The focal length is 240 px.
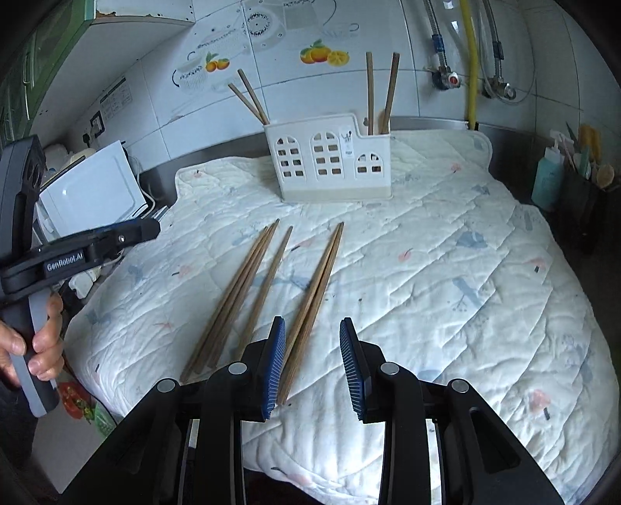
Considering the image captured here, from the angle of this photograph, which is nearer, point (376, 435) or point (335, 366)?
point (376, 435)

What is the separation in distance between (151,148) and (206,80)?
0.28m

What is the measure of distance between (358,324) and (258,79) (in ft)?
1.72

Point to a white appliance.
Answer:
(89, 190)

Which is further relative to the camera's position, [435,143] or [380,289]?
[435,143]

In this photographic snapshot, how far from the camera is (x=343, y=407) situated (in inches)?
5.81

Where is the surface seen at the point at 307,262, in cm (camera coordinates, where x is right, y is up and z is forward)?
(-0.2, 0.2, 27.6)

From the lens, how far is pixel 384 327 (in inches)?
7.60

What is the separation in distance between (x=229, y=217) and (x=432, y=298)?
13.87 inches

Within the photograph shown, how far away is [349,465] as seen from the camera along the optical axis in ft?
0.38

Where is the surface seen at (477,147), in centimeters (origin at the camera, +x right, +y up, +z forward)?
(35.8, 24.9, 37.0)

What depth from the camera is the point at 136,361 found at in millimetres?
202

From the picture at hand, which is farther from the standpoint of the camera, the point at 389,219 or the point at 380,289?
the point at 389,219

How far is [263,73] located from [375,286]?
1.625 feet

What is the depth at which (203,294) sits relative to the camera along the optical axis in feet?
0.88

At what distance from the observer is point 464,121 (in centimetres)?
35.9

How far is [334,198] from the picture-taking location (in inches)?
14.94

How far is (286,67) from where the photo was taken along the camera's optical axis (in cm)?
37.8

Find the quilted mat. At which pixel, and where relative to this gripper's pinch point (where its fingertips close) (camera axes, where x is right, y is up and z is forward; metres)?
[446, 272], offset (0.143, 0.028, 0.093)
